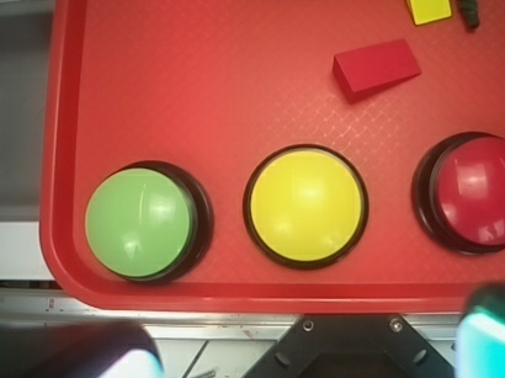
**Width across the red block, please. [cm]**
3.3

**Wider than 3.5 centimetres? I mean the yellow button at (306, 205). Answer yes or no.**
Yes

**What's the camera depth reading for the red button at (479, 193) in cm?**
25.6

